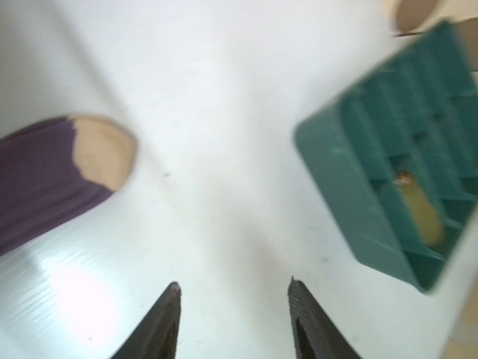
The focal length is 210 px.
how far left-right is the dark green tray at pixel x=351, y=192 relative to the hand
13.5 centimeters to the right
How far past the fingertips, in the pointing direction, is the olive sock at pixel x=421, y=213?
approx. 15.8 centimeters
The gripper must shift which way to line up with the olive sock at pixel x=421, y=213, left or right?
right
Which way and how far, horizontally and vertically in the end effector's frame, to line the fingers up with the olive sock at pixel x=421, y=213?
24.3 centimeters to the right, 7.6 centimeters down
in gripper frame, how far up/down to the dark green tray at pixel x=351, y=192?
3.9 centimeters down
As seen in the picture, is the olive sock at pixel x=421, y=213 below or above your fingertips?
above
